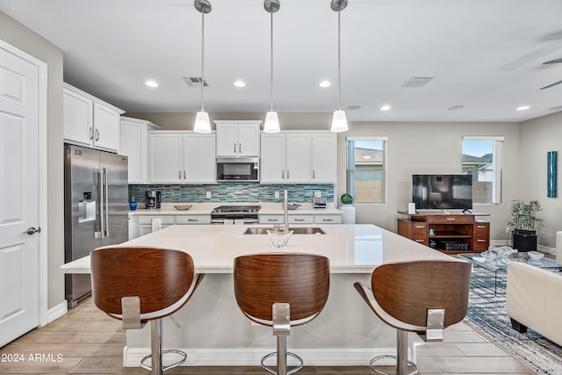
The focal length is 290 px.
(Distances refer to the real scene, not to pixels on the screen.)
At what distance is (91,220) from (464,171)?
630 cm

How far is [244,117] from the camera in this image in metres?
5.12

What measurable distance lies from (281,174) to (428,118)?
9.93ft

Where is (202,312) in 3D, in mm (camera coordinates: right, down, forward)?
(-524, 831, 1922)

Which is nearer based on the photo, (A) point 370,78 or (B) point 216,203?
(A) point 370,78

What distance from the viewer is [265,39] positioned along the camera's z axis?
2549 mm

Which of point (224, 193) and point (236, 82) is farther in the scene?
point (224, 193)

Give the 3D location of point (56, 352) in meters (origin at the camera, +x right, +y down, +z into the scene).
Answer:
(-1.65, 1.21, 2.12)

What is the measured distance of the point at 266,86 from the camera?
374 centimetres

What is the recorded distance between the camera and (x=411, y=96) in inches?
161

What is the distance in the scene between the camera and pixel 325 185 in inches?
201

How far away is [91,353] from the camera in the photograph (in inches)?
83.0

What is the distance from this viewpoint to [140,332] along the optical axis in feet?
6.42

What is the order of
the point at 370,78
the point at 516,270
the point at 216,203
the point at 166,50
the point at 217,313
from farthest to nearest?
the point at 216,203, the point at 370,78, the point at 166,50, the point at 516,270, the point at 217,313

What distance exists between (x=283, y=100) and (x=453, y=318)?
371cm

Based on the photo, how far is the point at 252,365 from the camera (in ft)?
6.34

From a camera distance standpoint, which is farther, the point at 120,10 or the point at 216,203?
the point at 216,203

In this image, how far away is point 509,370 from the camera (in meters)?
1.92

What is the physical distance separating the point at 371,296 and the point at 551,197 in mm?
5636

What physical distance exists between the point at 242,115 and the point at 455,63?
10.7 ft

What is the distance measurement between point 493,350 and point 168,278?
2393 mm

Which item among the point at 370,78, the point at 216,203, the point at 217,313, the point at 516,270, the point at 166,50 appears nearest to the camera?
the point at 217,313

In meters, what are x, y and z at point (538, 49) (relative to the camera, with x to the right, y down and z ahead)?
(2.44, -1.31, 2.73)
